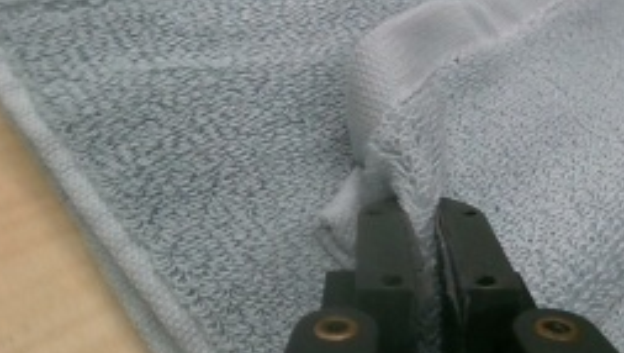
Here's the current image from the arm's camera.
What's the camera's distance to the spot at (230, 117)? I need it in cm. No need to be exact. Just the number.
12
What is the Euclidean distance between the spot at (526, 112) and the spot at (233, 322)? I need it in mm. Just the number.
107
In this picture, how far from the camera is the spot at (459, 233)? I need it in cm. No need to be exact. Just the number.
9
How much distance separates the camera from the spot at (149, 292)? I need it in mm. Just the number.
87
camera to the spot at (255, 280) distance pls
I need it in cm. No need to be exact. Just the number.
9
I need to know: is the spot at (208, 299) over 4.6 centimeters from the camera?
Yep.
